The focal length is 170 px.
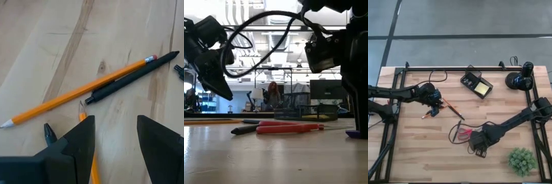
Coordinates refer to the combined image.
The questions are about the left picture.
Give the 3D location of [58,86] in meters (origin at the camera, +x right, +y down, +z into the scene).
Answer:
(-0.035, -0.006, 0.176)

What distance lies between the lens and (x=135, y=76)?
0.187 metres

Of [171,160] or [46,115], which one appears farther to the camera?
[46,115]

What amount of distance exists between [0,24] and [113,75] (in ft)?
0.460

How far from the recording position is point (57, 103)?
16.5 cm

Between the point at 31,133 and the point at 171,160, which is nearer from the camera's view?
the point at 171,160

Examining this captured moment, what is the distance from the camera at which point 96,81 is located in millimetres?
179

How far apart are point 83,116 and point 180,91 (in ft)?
0.405

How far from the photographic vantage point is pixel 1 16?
0.197 meters

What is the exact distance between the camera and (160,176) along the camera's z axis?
72 mm

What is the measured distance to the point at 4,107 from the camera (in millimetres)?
161

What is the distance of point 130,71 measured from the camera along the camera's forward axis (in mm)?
192

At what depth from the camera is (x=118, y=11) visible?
228 mm

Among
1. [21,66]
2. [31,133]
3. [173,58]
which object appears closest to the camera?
[31,133]

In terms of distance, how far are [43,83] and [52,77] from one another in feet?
0.041

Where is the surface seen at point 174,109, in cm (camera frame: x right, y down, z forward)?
(9.7, 2.0, 18.7)

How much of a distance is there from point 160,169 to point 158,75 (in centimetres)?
15.0
